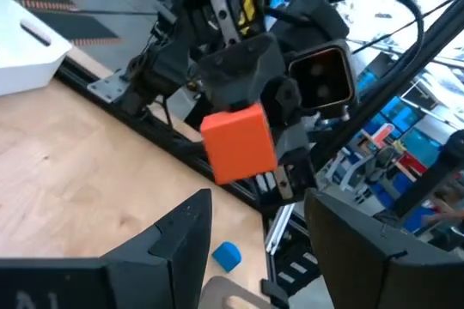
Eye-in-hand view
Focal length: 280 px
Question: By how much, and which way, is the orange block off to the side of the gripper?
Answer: 0.6 centimetres to the left

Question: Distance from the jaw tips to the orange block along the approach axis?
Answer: Around 2.9 centimetres

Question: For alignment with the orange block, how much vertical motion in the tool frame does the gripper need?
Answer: 1.6 centimetres up

